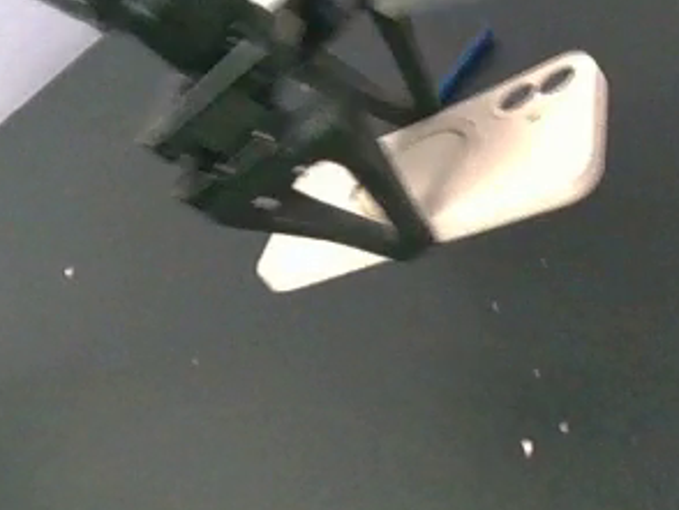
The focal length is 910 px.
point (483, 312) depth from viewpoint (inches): 17.2
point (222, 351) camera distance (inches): 20.2
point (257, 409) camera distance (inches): 18.6
